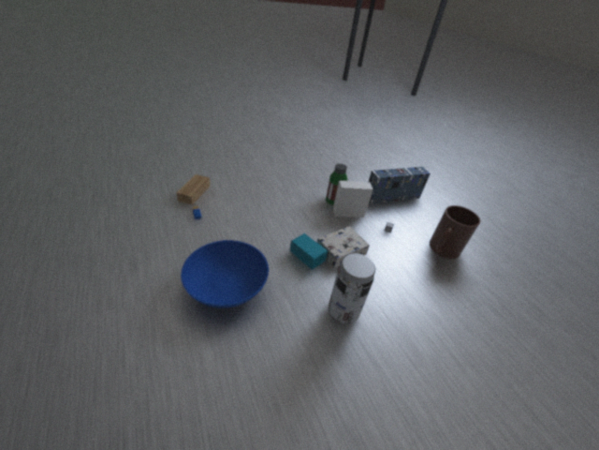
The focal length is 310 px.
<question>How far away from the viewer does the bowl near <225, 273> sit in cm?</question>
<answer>61.1 cm.</answer>
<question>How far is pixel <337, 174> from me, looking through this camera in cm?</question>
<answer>77.9 cm.</answer>
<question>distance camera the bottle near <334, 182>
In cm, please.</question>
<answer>78.6 cm.</answer>
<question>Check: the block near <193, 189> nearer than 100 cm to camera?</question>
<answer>Yes.</answer>
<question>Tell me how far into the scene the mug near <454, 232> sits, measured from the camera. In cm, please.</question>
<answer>67.3 cm.</answer>
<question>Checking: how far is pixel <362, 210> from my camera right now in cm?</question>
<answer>78.4 cm.</answer>
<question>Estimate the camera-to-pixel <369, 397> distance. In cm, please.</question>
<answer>46.6 cm.</answer>
